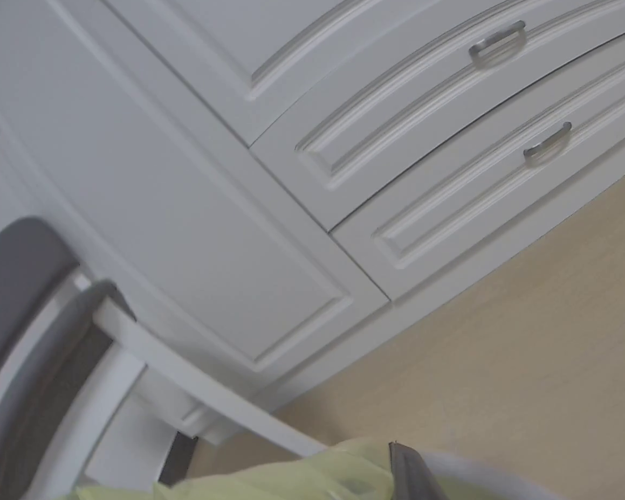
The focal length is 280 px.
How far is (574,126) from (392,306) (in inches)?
18.80

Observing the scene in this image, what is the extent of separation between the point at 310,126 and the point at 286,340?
40.8cm

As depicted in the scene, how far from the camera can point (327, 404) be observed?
549 mm

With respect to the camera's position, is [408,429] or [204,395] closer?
[204,395]

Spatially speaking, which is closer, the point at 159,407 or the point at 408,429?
the point at 408,429

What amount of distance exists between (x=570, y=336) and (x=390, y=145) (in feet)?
1.235

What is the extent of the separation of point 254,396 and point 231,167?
1.770 feet

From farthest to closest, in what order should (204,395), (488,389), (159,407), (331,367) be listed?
(159,407) → (331,367) → (488,389) → (204,395)

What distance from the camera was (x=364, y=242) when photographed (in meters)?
0.474

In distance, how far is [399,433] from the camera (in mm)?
355

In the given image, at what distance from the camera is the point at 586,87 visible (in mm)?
309

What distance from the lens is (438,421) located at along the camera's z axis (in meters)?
0.321

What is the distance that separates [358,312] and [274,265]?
18.3 cm

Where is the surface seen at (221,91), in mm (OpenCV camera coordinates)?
(-145, -240, 411)

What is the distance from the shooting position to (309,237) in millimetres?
482

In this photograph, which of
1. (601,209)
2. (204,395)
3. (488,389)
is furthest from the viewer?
(601,209)

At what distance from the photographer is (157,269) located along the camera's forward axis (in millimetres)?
540

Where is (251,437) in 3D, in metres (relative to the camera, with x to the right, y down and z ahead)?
(-0.196, 0.507, 0.681)

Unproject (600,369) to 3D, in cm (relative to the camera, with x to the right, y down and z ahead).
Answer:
(32.5, 12.6, 19.1)

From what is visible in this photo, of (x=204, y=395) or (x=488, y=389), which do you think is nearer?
(x=204, y=395)

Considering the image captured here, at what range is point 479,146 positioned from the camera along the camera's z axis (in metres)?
0.387

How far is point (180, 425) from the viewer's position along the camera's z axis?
0.753 meters

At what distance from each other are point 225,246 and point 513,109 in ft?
1.738
